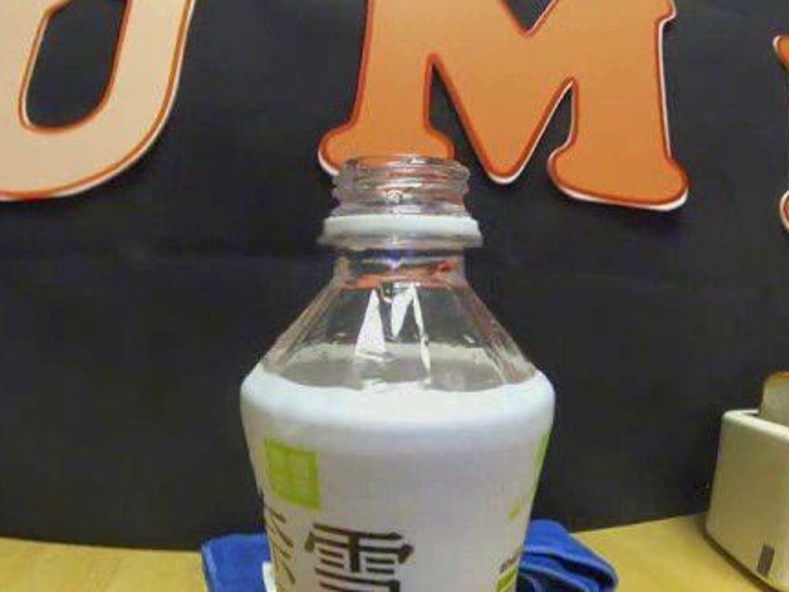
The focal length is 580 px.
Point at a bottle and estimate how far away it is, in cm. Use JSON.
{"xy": [398, 402], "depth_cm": 8.5}
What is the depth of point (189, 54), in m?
0.369
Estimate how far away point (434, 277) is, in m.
0.099
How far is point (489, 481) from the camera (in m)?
0.089
